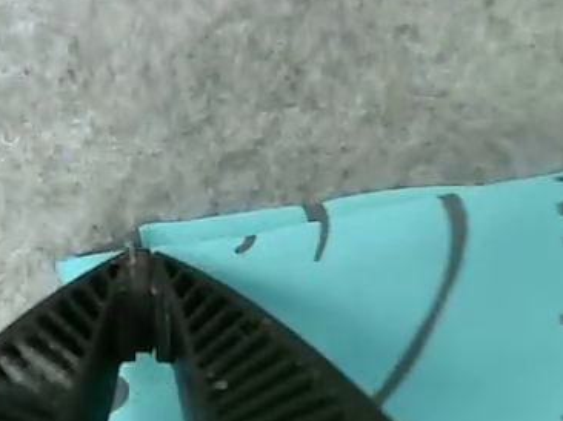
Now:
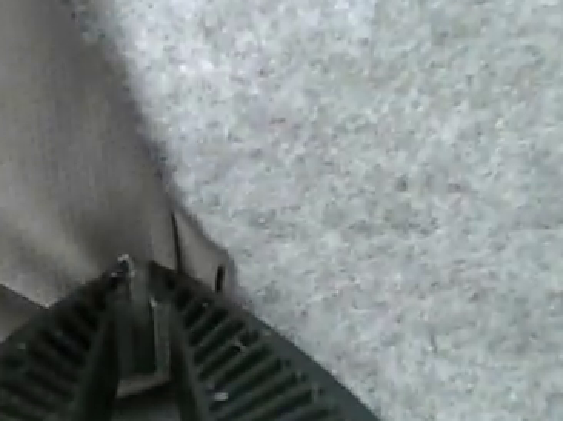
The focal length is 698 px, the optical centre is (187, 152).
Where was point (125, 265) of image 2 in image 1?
moved
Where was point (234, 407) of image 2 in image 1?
on the gripper
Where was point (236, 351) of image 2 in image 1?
on the gripper
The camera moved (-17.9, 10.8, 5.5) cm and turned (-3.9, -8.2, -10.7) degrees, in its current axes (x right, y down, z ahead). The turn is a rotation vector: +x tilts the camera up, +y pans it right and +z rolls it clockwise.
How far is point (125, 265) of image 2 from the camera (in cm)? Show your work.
Match in image 1: it moved, so can't triangulate
Depth by eye ≈ 11.5 cm
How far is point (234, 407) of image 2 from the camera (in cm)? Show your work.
Match in image 1: it moves with the camera, so can't triangulate
Depth by eye ≈ 8.7 cm
